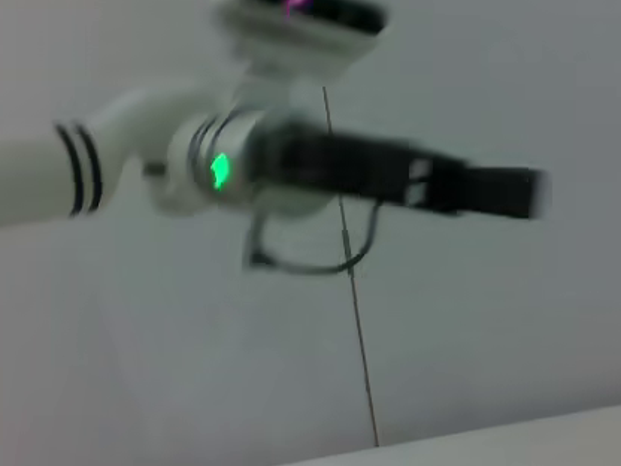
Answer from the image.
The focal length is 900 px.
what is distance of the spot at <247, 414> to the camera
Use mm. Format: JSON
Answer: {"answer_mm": 840}
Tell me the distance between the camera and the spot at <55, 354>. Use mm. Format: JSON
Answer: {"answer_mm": 824}
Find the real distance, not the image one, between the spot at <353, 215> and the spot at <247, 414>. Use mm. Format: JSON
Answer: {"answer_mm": 211}
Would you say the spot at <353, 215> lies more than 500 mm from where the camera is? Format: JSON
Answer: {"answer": true}
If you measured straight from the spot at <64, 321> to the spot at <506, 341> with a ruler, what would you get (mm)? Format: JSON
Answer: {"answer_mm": 408}
